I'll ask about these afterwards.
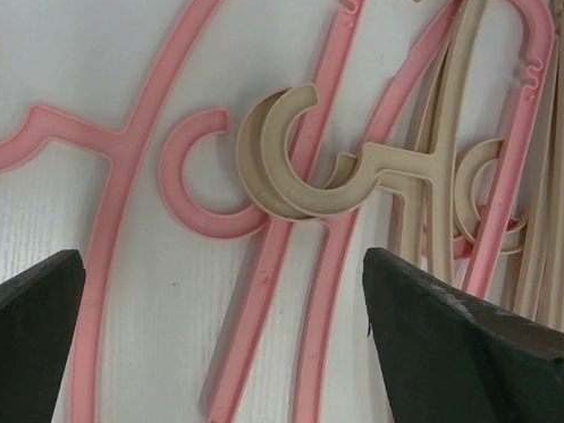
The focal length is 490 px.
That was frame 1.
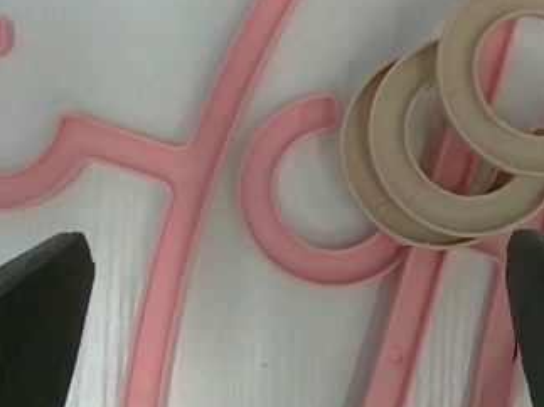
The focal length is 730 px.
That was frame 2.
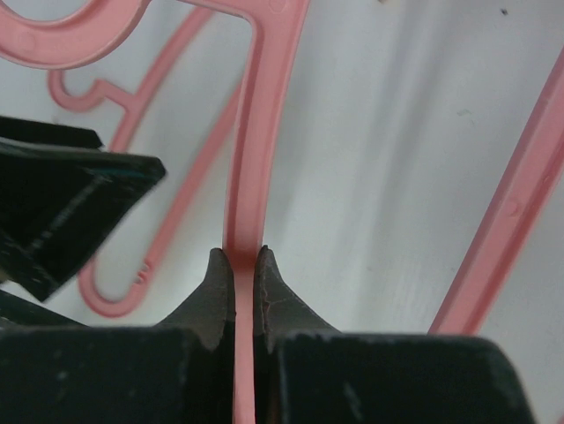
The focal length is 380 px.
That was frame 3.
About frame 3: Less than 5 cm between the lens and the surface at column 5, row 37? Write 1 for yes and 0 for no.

0

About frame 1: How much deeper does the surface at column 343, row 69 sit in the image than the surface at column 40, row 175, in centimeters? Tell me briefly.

Around 6.4 cm, I think.

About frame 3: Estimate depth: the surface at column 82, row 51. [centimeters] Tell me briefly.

11.8 cm, roughly.

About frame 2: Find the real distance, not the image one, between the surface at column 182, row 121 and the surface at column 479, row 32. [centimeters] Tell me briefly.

About 12.5 cm.

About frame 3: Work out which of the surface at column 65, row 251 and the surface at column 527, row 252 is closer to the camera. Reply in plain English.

The surface at column 65, row 251, by the look of it.

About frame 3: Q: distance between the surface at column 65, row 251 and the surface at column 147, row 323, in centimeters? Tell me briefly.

Around 24.0 cm.

